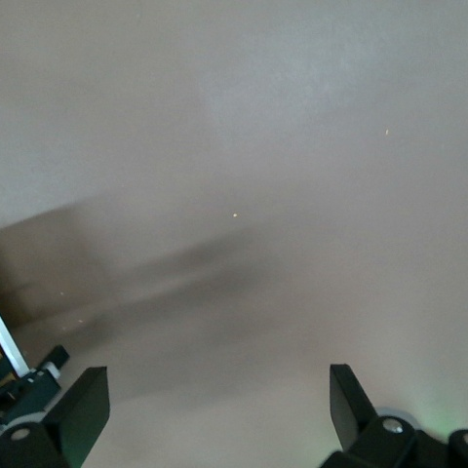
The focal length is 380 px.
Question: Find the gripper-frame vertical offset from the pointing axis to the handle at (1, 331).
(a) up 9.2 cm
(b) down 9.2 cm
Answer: (b)

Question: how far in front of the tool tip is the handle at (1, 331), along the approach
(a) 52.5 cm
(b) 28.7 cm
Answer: (b)

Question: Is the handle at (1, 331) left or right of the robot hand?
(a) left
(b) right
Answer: (a)

